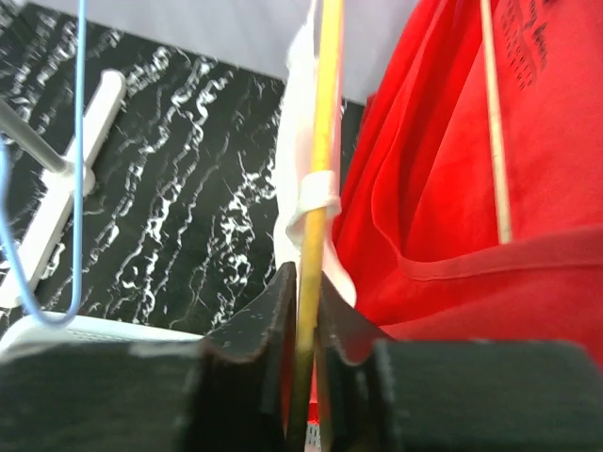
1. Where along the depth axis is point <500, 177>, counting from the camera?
Its depth is about 164 millimetres.
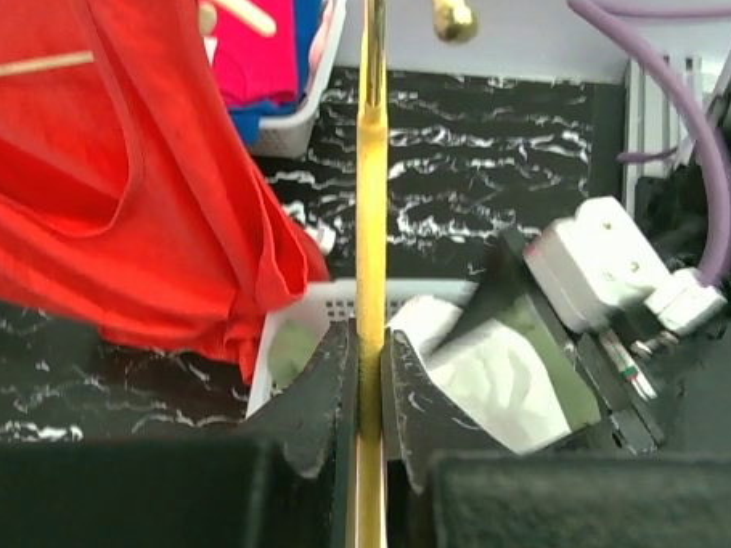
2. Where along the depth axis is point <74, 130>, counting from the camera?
Its depth is about 460 millimetres.
